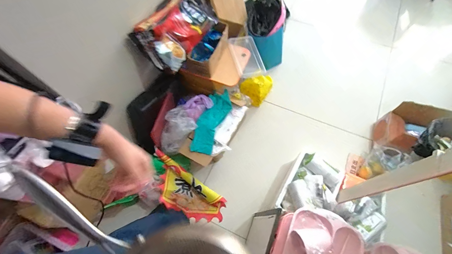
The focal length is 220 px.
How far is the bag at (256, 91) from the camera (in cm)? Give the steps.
Opposite edges: (239, 86), (272, 86)
Physical span ≈ 20.3 cm
Span in pixels = 272 - 239 = 33 px
Depth = focal length * physical span / span in pixels = 220 * 20.3 / 33 = 135.3 cm
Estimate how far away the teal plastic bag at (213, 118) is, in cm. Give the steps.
Opposite edges: (225, 89), (197, 152)
Physical span ≈ 36.7 cm
Span in pixels = sqrt((225 - 197)^2 + (152 - 89)^2) = 69 px
Depth = focal length * physical span / span in pixels = 220 * 36.7 / 69 = 117.0 cm
